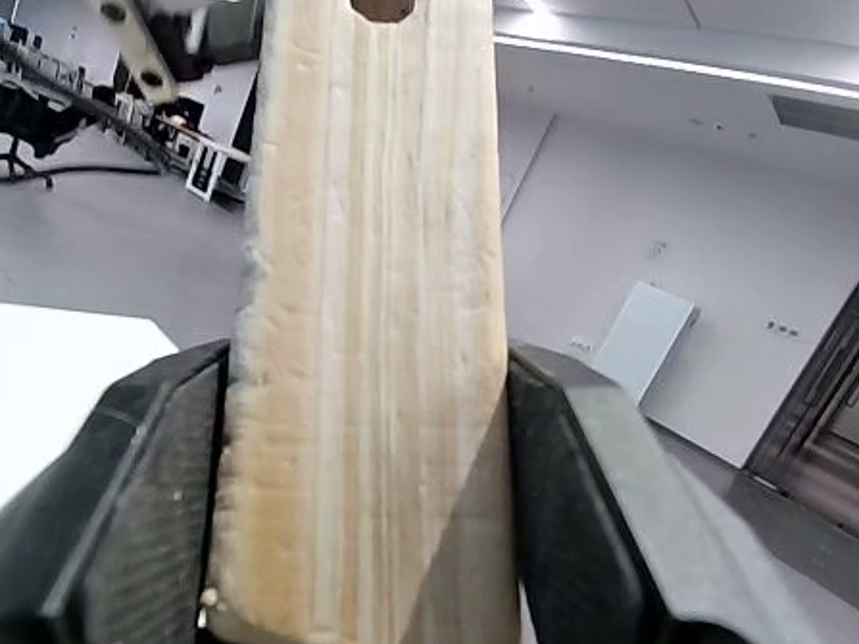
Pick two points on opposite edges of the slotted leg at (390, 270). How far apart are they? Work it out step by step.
Physical size: about 3.9 cm
Edges: (250, 270), (502, 270)
Apparent size = 502 - 250 = 252 px
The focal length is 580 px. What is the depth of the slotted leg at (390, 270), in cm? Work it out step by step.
Depth = focal length * physical size / apparent size = 580 * 3.9 / 252 = 9.0 cm
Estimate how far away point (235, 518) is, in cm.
7.7
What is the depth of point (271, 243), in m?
0.09
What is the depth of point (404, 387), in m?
0.08
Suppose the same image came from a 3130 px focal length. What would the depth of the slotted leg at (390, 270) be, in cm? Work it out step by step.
Depth = focal length * physical size / apparent size = 3130 * 3.9 / 252 = 48.4 cm
